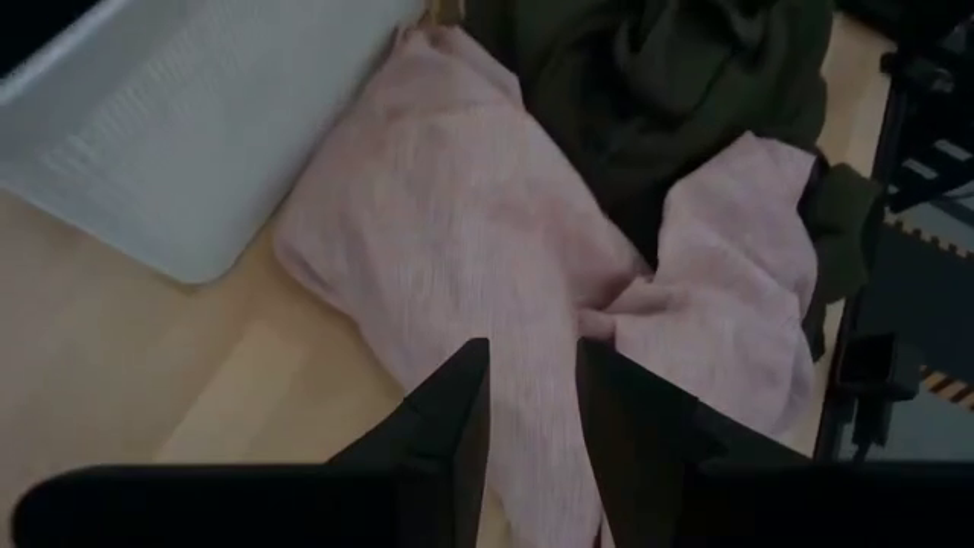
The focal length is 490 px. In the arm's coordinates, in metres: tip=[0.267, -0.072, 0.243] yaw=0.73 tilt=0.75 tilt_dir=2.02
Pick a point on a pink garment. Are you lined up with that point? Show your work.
Pink garment: pixel (448, 235)
Spot straight below the gripper: (415, 434)
Gap right in the picture ~ 0.000 m
Gap up in the picture ~ 0.096 m
Picture right, in the arm's axes = (cos(yaw), sin(yaw)) = (cos(0.73), sin(0.73)) = (0.745, 0.667)
Picture up, in the arm's axes = (-sin(yaw), cos(yaw)) = (-0.667, 0.745)
Move = gap right * picture right + gap up * picture up = 0.000 * (0.745, 0.667) + 0.096 * (-0.667, 0.745) = (-0.064, 0.072) m
Goal = tip + move = (0.267, -0.072) + (-0.064, 0.072) = (0.203, 0.000) m
Length of the move = sqrt((-0.064)**2 + 0.072**2) = 0.096 m
Lined up (within 0.02 m)? 0.096 >= 0.02, so no
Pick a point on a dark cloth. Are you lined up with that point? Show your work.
Dark cloth: pixel (658, 76)
Spot straight below the gripper: (415, 434)
Gap right in the picture ~ 0.134 m
Gap up in the picture ~ 0.220 m
Picture right, in the arm's axes = (cos(yaw), sin(yaw)) = (cos(0.73), sin(0.73)) = (0.745, 0.667)
Picture up, in the arm's axes = (-sin(yaw), cos(yaw)) = (-0.667, 0.745)
Move = gap right * picture right + gap up * picture up = 0.134 * (0.745, 0.667) + 0.220 * (-0.667, 0.745) = (-0.047, 0.253) m
Goal = tip + move = (0.267, -0.072) + (-0.047, 0.253) = (0.220, 0.181) m
Length of the move = sqrt((-0.047)**2 + 0.253**2) = 0.257 m
Lined up (within 0.02 m)? 0.257 >= 0.02, so no
